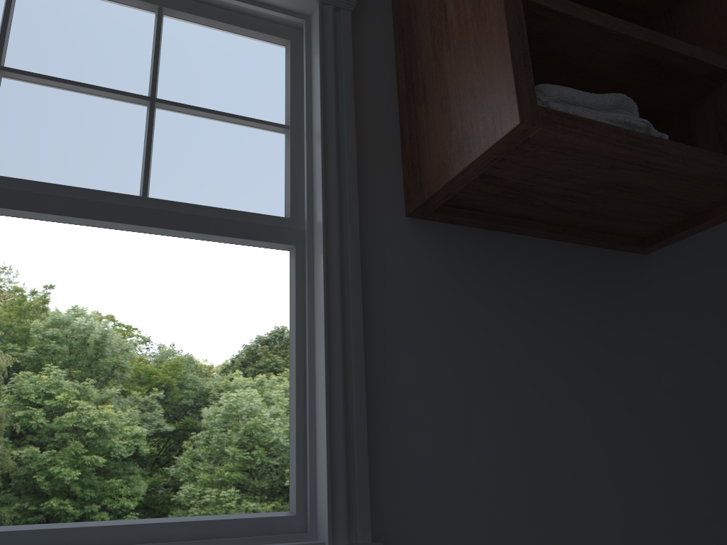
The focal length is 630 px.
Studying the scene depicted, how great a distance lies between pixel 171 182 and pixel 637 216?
2.14 metres

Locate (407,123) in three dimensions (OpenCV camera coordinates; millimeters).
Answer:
(89, -300, 1262)

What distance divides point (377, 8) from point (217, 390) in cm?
1263

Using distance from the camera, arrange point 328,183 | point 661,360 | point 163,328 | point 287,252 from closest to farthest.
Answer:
1. point 328,183
2. point 661,360
3. point 163,328
4. point 287,252

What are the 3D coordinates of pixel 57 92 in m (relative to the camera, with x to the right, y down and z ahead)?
(-1.36, -0.80, 2.81)

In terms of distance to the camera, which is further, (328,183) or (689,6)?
(689,6)

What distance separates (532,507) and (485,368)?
0.26m

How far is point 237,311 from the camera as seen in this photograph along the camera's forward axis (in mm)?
14086

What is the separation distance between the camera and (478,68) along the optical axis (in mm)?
1044

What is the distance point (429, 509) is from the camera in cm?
106

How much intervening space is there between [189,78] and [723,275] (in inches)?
98.1

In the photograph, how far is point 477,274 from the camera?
4.13 ft

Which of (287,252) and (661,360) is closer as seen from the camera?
(661,360)

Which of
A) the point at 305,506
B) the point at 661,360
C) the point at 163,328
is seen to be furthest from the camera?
the point at 163,328

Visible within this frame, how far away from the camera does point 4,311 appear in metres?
12.4

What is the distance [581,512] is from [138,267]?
45.1 feet

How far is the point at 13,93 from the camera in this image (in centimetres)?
273

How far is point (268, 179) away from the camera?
3.03m

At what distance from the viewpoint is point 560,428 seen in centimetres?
122

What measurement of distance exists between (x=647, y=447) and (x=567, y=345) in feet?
0.88

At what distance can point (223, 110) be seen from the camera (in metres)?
3.08

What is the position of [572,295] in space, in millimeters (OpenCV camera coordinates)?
(448, 49, 1350)

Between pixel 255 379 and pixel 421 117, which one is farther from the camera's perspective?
pixel 255 379
